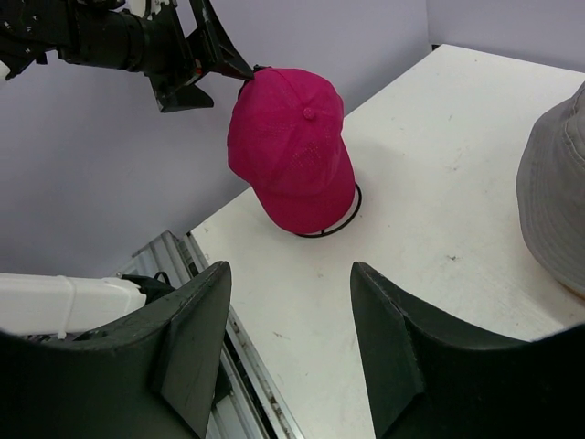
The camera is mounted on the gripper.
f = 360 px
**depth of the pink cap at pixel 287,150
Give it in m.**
0.46

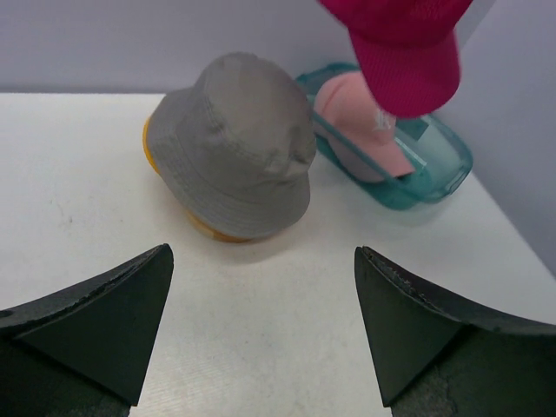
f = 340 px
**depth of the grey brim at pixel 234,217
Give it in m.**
0.44

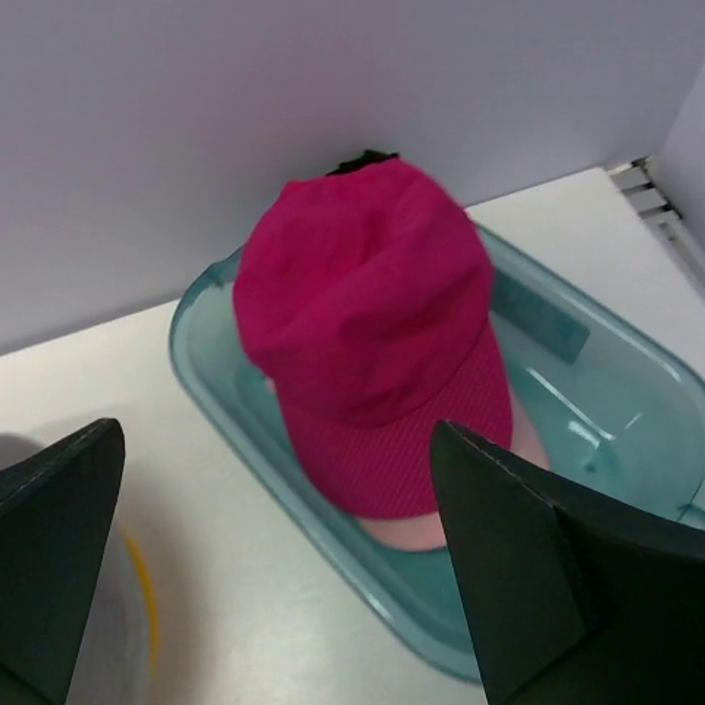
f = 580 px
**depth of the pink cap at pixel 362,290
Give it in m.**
0.35

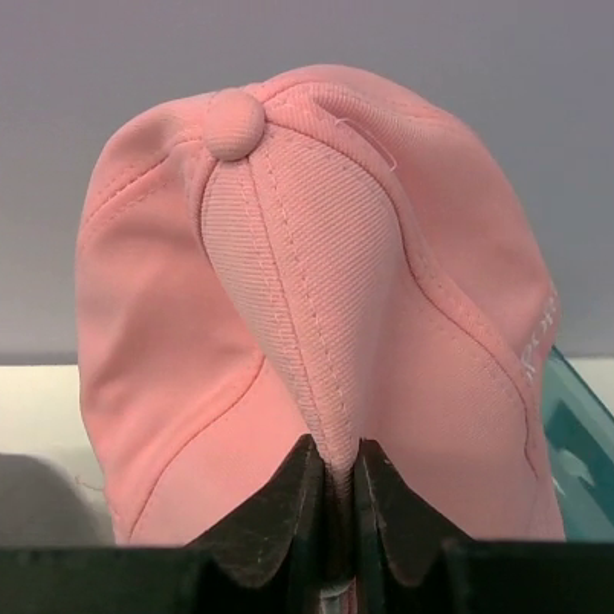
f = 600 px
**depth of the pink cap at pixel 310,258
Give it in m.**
0.13

